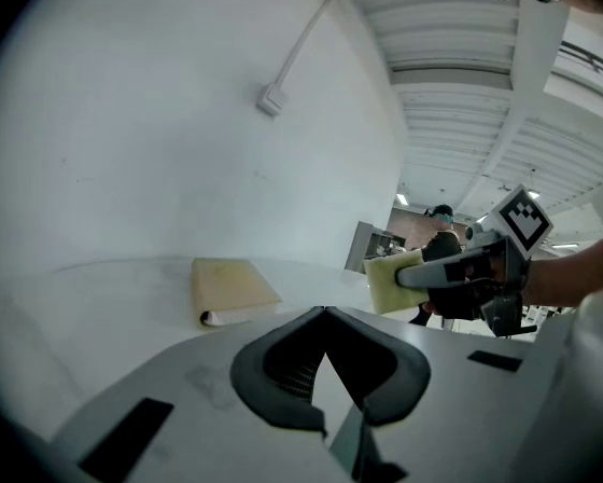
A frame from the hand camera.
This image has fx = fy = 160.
1. Which one is more in the foreground, the surface at [445, 192] or the surface at [205, 126]?
the surface at [205, 126]
2. Which is farther away in this picture, the surface at [359, 232] or the surface at [442, 194]?
the surface at [442, 194]
3. Check whether the distance from the camera to the surface at [279, 112] exceeds 94 cm.
no
4. Distance from the surface at [359, 232] to the surface at [279, 112]? Round it.
102 cm
5. Say which is more distant from the camera: the surface at [411, 253] or the surface at [363, 160].
the surface at [363, 160]
